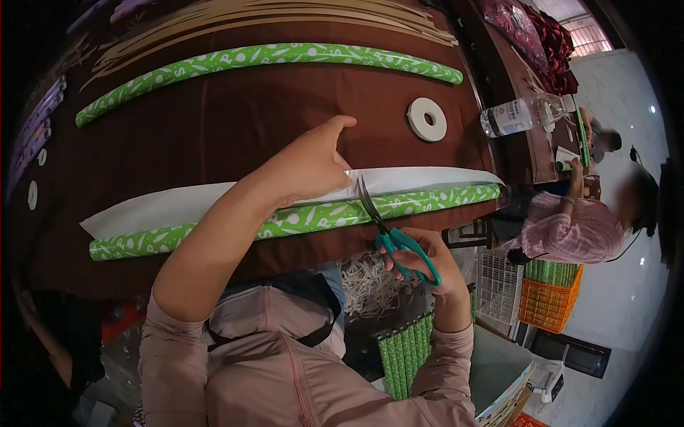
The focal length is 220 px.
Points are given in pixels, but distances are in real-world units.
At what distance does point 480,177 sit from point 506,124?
0.439 feet

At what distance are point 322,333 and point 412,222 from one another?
0.241m

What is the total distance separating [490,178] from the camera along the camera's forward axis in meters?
0.323

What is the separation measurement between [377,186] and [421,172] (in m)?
0.070

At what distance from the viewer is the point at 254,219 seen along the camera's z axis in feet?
0.567

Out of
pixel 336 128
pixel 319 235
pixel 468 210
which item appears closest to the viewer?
pixel 336 128

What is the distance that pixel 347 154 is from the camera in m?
0.283

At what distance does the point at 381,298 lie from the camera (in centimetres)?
116.2

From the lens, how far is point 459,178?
0.311 meters

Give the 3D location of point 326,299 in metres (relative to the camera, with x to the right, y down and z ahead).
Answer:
(-0.031, 0.172, 0.419)

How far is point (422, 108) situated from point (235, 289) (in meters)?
0.475

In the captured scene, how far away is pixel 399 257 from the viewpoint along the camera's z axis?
231 millimetres

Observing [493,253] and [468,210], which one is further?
[493,253]

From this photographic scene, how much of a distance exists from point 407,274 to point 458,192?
15.3 cm

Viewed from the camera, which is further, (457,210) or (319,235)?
(457,210)

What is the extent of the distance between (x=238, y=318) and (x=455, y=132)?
488 mm

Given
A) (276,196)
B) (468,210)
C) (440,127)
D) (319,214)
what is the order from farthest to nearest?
(468,210)
(440,127)
(319,214)
(276,196)

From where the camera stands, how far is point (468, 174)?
313 mm

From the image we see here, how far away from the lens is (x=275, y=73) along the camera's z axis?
0.239 m

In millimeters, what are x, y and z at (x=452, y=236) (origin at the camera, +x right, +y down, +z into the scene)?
(763, 156, 1368)

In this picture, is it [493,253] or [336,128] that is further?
[493,253]

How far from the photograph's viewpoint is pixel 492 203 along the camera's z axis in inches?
14.90

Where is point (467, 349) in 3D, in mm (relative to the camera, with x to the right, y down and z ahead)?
(221, 237, 283)
